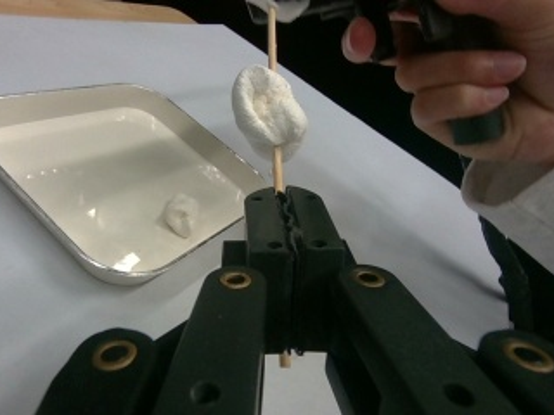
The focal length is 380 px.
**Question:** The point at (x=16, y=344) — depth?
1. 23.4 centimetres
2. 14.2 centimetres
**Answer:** 2

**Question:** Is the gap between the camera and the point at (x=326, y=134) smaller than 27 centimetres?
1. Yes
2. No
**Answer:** 2

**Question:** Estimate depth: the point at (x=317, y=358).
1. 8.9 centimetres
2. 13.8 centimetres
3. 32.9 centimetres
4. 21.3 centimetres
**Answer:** 4

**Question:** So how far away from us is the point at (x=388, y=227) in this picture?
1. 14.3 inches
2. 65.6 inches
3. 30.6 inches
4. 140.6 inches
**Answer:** 1

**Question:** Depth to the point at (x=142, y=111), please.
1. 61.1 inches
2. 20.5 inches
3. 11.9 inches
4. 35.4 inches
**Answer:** 3

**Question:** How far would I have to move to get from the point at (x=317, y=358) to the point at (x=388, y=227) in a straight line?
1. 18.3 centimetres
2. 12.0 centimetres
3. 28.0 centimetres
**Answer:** 1

